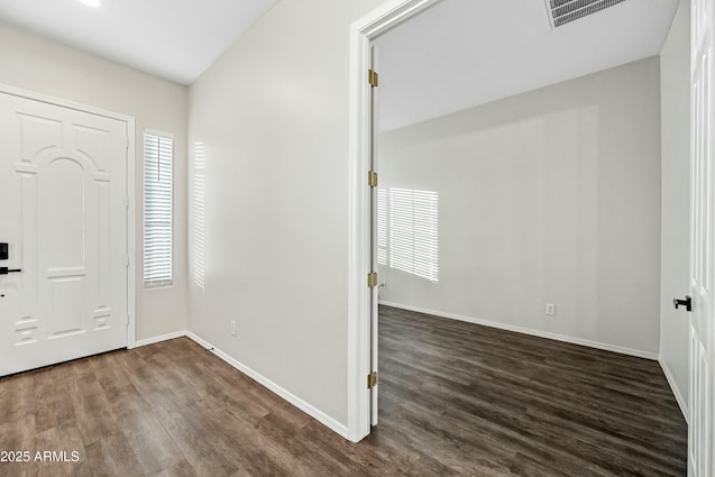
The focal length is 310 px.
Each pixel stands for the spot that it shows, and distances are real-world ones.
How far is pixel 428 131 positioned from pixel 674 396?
4.02 metres

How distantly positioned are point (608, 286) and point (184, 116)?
520 cm

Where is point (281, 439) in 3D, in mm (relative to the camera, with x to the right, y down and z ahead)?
(-468, 1230, 1920)

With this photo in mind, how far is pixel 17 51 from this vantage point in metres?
2.73

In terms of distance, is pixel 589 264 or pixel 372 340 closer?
pixel 372 340

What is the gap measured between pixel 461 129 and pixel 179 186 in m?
3.81

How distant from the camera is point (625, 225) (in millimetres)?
3230

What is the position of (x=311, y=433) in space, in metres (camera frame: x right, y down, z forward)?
(-0.29, 1.23, 1.98)

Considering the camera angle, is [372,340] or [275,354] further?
[275,354]

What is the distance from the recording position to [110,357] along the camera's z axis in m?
3.14

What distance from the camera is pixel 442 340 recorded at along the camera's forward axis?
3.68 m

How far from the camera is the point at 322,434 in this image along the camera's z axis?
77.4 inches

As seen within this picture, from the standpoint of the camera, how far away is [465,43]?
2.85 meters

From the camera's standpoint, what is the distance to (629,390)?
2.50m

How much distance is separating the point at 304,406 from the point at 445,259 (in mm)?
3105

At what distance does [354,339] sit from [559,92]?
12.2 feet

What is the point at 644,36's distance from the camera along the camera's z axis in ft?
9.04

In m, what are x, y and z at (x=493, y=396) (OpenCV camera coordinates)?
(1.05, 1.23, 2.42)

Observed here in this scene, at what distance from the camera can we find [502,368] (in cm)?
292

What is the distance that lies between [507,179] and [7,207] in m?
5.13

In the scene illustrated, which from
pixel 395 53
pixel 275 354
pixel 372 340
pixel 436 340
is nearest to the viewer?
pixel 372 340

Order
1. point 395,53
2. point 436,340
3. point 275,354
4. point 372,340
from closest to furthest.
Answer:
point 372,340 < point 275,354 < point 395,53 < point 436,340

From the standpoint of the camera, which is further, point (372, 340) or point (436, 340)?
point (436, 340)
